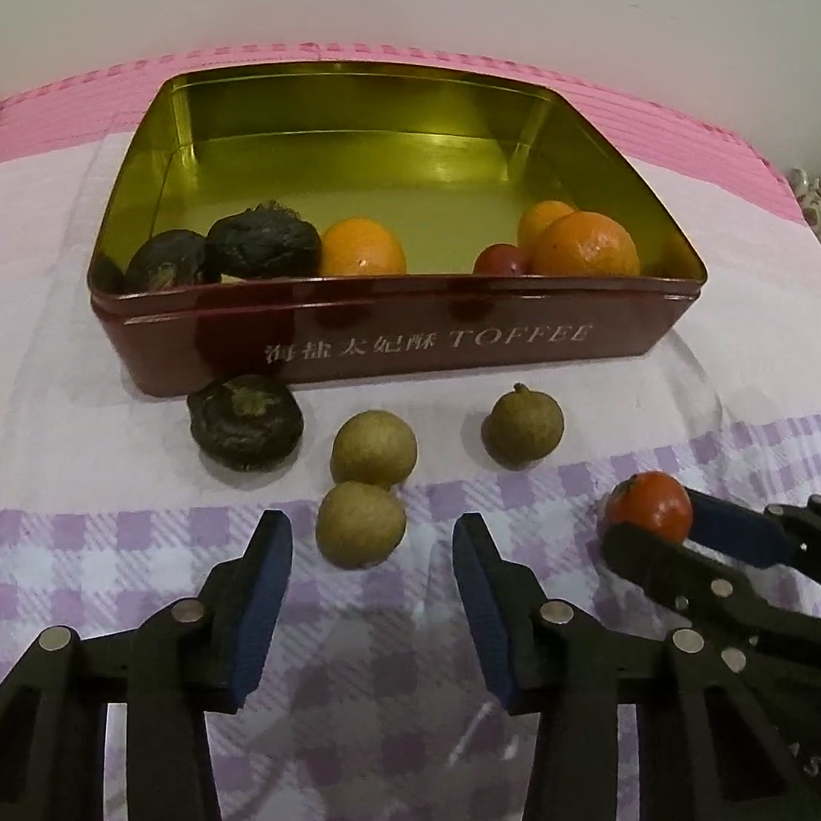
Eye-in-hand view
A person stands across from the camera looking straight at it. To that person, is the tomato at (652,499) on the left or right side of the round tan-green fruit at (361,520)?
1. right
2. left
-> 2.
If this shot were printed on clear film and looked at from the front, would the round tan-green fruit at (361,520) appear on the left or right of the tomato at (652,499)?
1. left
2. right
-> 1.
